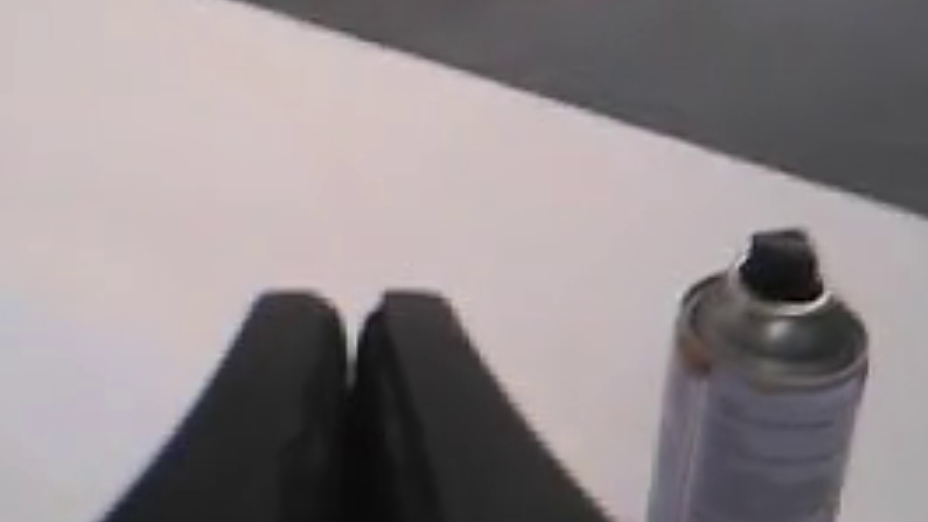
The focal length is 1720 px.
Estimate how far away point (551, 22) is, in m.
1.223
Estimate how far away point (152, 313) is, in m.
0.747
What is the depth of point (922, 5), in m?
1.085
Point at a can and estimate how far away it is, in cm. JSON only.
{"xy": [768, 355], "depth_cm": 52.4}
